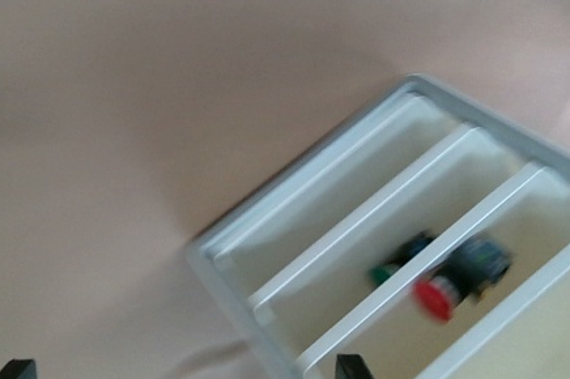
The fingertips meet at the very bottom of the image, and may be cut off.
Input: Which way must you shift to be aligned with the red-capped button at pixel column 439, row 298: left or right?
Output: Right.
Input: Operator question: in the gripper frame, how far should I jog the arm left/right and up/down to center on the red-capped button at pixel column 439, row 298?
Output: Right: 184 mm, down: 55 mm.
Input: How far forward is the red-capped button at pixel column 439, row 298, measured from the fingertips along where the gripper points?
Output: 233 mm.
